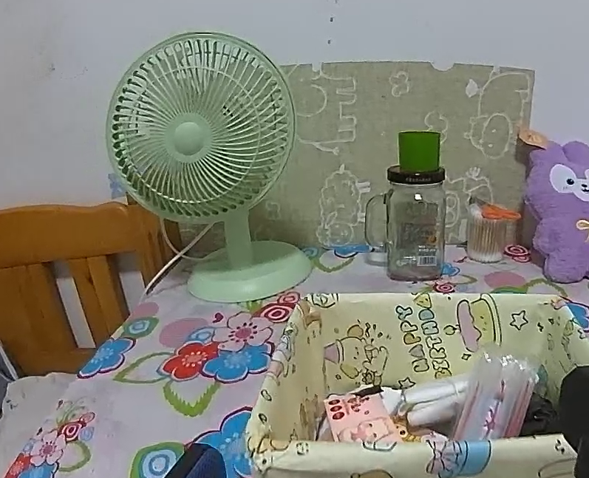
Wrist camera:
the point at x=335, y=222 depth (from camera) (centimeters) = 71
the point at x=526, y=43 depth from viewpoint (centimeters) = 57
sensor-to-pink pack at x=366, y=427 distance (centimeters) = 27
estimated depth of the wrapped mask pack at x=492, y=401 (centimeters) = 22
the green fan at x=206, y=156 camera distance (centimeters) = 47
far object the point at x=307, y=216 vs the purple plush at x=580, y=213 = point at x=307, y=216
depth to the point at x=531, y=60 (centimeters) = 58
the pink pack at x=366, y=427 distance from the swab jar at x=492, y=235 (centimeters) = 42
